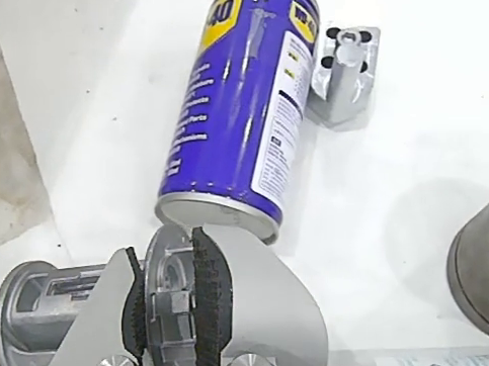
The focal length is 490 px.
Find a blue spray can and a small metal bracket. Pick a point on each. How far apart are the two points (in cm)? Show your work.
Blue spray can: at (239, 114), depth ≈ 15.5 cm
Small metal bracket: at (347, 64), depth ≈ 18.4 cm
Offset in the image plane ≈ 5.0 cm
Depth offset = 18.4 - 15.5 = 2.9 cm
Total distance = √(offset in the image plane² + depth offset²) = √(5.0² + 2.9²) = 5.8 cm
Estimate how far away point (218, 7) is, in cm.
17.4
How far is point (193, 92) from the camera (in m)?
0.167
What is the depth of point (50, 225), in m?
0.205
